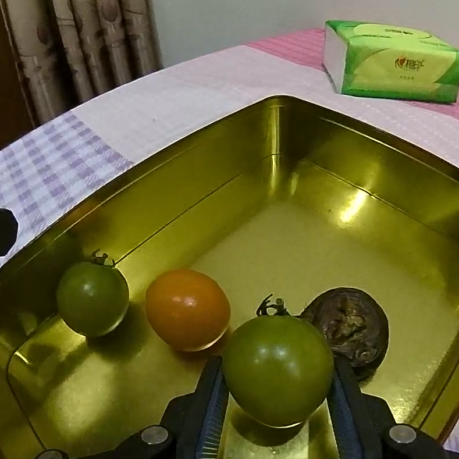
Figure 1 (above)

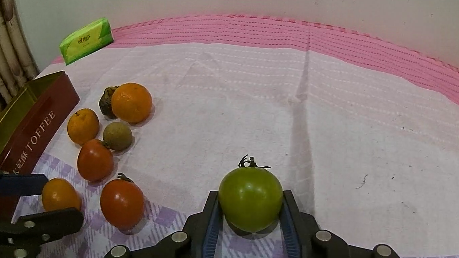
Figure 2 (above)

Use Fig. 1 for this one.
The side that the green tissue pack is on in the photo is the right.
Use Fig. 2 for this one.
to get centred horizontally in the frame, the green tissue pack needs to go right.
